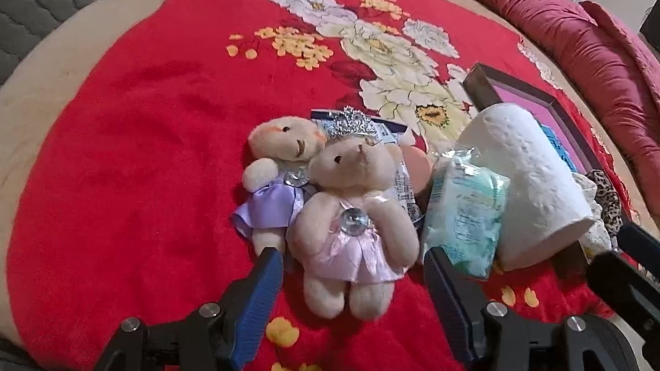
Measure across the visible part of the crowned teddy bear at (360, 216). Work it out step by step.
Real size ≈ 6.3 cm
Endpoints: (288, 230), (403, 208)
Size in pixels = √((403 - 288)² + (230 - 208)²) = 117 px
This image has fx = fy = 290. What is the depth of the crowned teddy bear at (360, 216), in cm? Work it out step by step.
Depth = focal length × real size / size in pixels = 290 × 6.3 / 117 = 15.6 cm
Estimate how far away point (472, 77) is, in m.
0.359
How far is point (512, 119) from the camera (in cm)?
21.4
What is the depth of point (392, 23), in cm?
44.6
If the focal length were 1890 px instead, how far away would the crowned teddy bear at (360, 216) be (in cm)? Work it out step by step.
Depth = focal length × real size / size in pixels = 1890 × 6.3 / 117 = 101.8 cm
